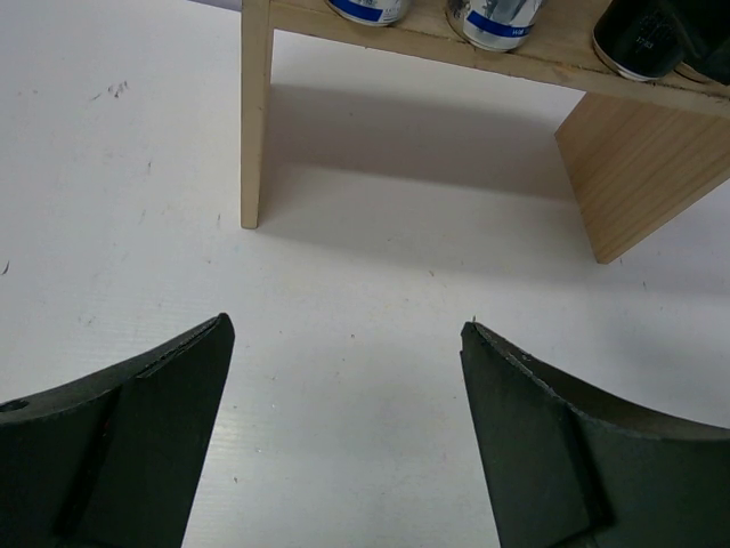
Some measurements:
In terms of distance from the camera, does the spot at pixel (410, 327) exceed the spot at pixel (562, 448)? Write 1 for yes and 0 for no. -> 1
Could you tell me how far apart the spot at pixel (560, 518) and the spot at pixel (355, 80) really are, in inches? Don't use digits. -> Twenty-one inches.
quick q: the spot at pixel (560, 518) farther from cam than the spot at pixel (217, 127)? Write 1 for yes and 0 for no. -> 0
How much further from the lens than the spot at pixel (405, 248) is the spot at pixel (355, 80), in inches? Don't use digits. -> Four inches.
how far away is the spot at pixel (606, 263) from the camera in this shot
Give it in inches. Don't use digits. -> Nineteen inches.
